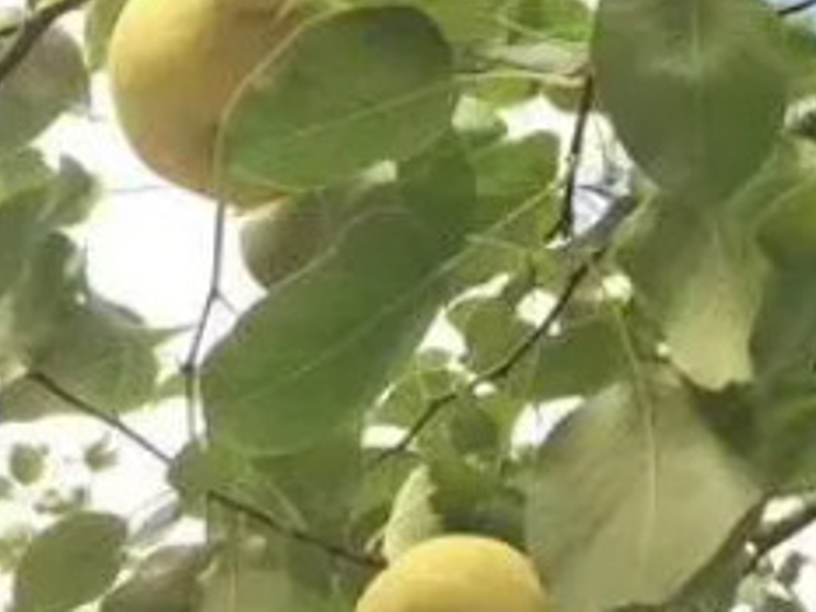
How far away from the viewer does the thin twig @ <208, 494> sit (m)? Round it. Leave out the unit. 1.22
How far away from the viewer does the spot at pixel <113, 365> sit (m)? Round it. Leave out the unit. 1.29
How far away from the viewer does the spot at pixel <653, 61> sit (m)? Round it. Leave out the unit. 0.99
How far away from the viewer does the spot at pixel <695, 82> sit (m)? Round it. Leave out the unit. 0.98
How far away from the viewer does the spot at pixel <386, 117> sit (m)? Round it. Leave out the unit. 1.05
